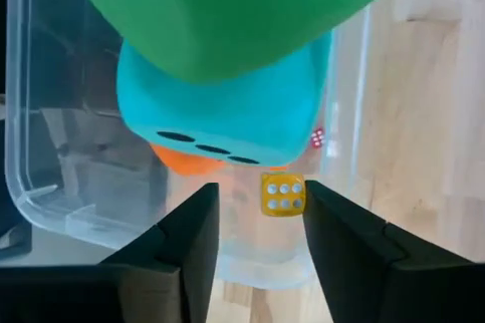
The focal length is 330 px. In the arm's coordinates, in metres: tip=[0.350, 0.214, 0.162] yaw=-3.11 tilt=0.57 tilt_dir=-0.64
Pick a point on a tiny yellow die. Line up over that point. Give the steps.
Tiny yellow die: pixel (283, 185)
Spot straight below the gripper: (267, 200)
Gap right in the picture: about 0.006 m
Gap up in the picture: about 0.006 m
Picture right, in the arm's axes = (cos(yaw), sin(yaw)) = (cos(-3.11), sin(-3.11)) = (-1.000, -0.032)
Picture up, in the arm's axes = (-sin(yaw), cos(yaw)) = (0.032, -1.000)
Move = gap right * picture right + gap up * picture up = 0.006 * (-1.000, -0.032) + 0.006 * (0.032, -1.000) = (-0.006, -0.006) m
Goal = tip + move = (0.350, 0.214) + (-0.006, -0.006) = (0.344, 0.208) m
Distance to move = sqrt((-0.006)^2 + (-0.006)^2) = 0.008 m
Lined up to begin with (within 0.02 m)? 0.008 < 0.02, so yes
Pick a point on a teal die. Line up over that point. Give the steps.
Teal die: pixel (239, 120)
Spot straight below the gripper: (267, 200)
Gap right in the picture: about -0.014 m
Gap up in the picture: about 0.027 m
Picture right, in the arm's axes = (cos(yaw), sin(yaw)) = (cos(-3.11), sin(-3.11)) = (-1.000, -0.032)
Picture up, in the arm's axes = (-sin(yaw), cos(yaw)) = (0.032, -1.000)
Move = gap right * picture right + gap up * picture up = -0.014 * (-1.000, -0.032) + 0.027 * (0.032, -1.000) = (0.015, -0.027) m
Goal = tip + move = (0.350, 0.214) + (0.015, -0.027) = (0.365, 0.187) m
Distance to move = sqrt(0.015^2 + (-0.027)^2) = 0.031 m
Lined up to begin with (within 0.02 m)? 0.031 >= 0.02, so no
